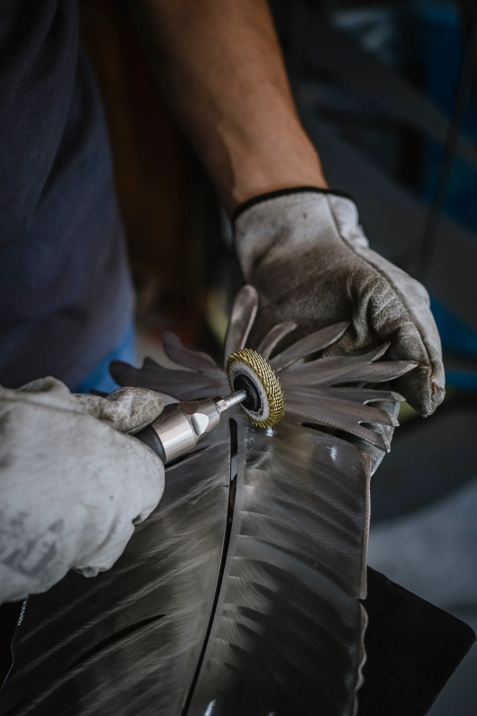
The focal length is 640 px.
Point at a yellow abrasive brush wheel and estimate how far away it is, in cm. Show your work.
Pixel: (258, 385)
Edges: (238, 351), (275, 423)
Apparent size = √((275 − 238)² + (423 − 351)²) = 81 px
Real size ≈ 5.1 cm
Depth = focal length × real size / apparent size = 640 × 5.1 / 81 = 40.3 cm
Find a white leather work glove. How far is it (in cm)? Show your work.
Pixel: (338, 285)
Edges: (246, 205), (443, 377)
Apparent size = √((443 − 246)² + (377 − 205)²) = 262 px
Real size ≈ 19.5 cm
Depth = focal length × real size / apparent size = 640 × 19.5 / 262 = 47.6 cm
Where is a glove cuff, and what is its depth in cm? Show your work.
Pixel: (285, 193)
Edges: (233, 212), (349, 195)
Apparent size = √((349 − 233)² + (212 − 195)²) = 117 px
Real size ≈ 9.4 cm
Depth = focal length × real size / apparent size = 640 × 9.4 / 117 = 51.4 cm
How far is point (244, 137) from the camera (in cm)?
52.2
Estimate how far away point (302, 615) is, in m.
0.33
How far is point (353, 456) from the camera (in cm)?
37.5
